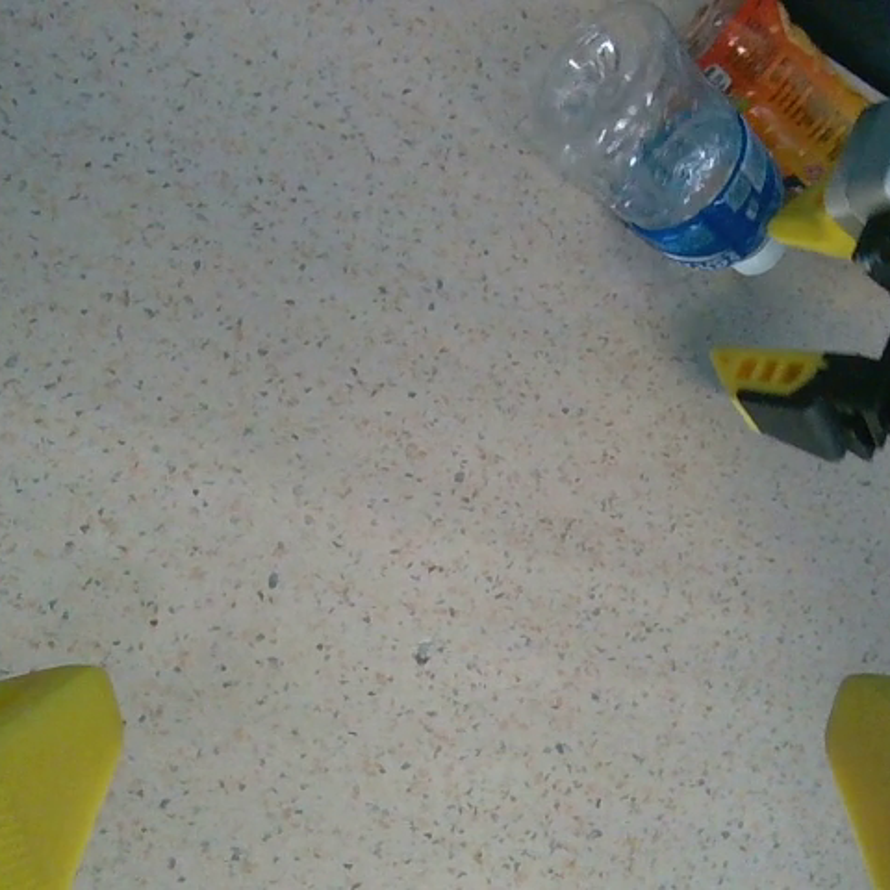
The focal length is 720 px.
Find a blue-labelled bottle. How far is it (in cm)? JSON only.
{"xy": [668, 139], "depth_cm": 30.1}
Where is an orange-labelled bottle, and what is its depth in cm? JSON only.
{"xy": [775, 78], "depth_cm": 35.5}
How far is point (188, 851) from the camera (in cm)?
23.0
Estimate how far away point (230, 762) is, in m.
0.241
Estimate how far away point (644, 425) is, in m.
0.345
